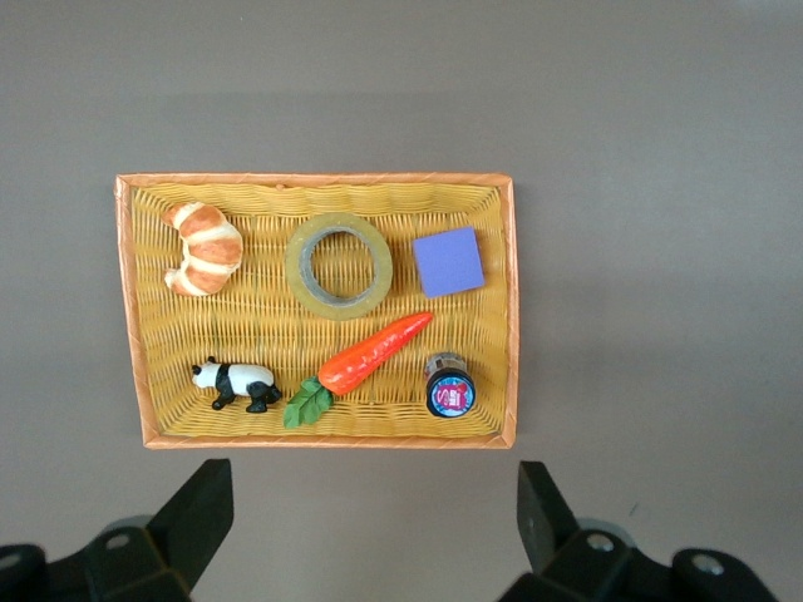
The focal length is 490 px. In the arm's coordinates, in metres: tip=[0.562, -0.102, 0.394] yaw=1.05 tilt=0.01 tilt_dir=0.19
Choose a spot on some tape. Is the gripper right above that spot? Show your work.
Tape: pixel (335, 307)
Where the gripper would land: (394, 331)
Offset right in the picture ≈ -0.059 m
Offset up in the picture ≈ 0.029 m
Picture right, in the arm's axes = (cos(yaw), sin(yaw)) = (cos(1.05), sin(1.05)) = (0.498, 0.867)
Picture up, in the arm's axes = (-sin(yaw), cos(yaw)) = (-0.867, 0.498)
Move = offset right × picture right + offset up × picture up = -0.059 × (0.498, 0.867) + 0.029 × (-0.867, 0.498) = (-0.055, -0.037) m
Target = tip + move = (0.562, -0.102) + (-0.055, -0.037) = (0.507, -0.139) m
Distance to move = √((-0.055)² + (-0.037)²) = 0.066 m
Lined up (within 0.02 m)? 0.066 ≥ 0.02, so no
